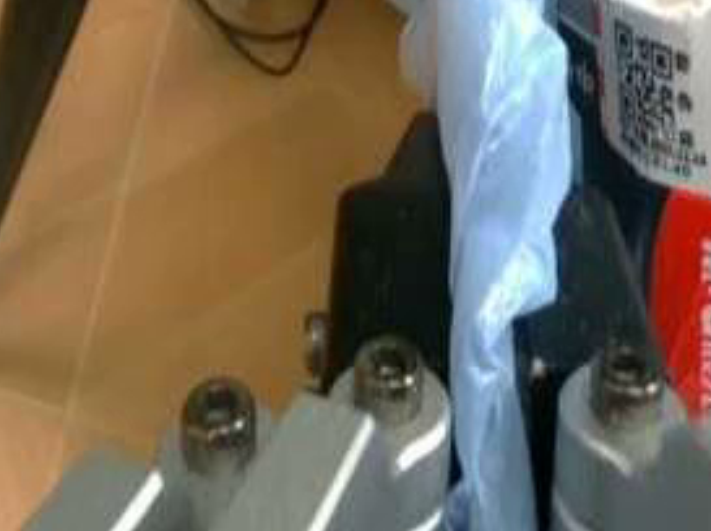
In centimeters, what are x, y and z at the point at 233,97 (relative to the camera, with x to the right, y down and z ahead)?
(-14.8, -15.3, 102.7)

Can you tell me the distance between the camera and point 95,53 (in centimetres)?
97.0

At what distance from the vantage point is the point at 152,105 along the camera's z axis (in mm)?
979

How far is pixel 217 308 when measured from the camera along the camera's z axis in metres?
0.932

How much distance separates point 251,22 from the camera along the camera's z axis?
107.2cm

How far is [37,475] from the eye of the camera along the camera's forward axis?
807 mm

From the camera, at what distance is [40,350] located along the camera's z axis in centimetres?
84.4

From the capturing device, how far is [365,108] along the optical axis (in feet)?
3.618

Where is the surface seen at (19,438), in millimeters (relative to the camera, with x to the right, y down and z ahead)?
(-312, 120, 812)

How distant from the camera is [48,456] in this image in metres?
0.814

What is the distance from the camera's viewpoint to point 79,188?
91.2 centimetres

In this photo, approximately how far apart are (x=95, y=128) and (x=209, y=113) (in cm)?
13.4

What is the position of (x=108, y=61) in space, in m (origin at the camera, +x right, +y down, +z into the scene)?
(-0.284, -0.177, 0.974)
